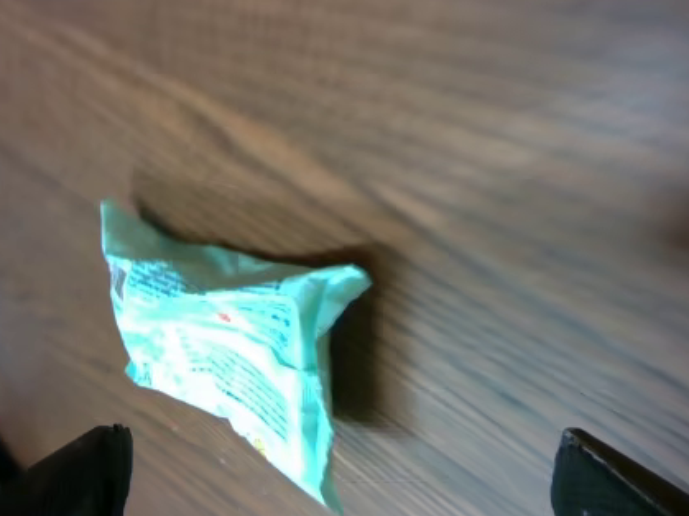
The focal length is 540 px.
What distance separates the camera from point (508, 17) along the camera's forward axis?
12.3 cm

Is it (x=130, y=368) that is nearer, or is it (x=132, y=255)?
(x=132, y=255)

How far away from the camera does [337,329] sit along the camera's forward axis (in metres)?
0.183

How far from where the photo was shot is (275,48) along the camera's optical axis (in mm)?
162

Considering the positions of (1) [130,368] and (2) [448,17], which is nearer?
(2) [448,17]

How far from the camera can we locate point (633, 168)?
4.64 inches

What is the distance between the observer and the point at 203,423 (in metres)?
0.251

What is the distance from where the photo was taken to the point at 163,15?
18.4 cm

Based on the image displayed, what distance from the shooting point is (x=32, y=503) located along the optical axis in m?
0.066

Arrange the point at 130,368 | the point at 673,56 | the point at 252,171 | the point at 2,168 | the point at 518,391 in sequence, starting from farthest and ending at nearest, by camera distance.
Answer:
the point at 2,168 > the point at 130,368 > the point at 252,171 > the point at 518,391 > the point at 673,56

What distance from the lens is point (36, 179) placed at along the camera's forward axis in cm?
27.0

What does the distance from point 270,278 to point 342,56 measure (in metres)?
0.075

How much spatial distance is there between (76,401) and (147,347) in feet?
0.537

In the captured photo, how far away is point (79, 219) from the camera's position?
0.258m

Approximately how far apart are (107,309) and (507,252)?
210 millimetres

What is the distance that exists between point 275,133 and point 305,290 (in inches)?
2.10

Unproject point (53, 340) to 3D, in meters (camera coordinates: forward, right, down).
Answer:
(0.320, -0.177, 0.051)

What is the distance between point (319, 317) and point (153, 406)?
0.158 meters

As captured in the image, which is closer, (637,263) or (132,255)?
(637,263)

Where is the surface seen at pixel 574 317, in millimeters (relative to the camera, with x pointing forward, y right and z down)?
(135, 58, 15)

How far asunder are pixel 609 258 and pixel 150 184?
0.171 meters

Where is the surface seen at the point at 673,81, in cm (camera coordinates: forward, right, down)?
(10.9, 6.7, -3.6)

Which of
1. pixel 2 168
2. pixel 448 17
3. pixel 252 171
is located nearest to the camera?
pixel 448 17
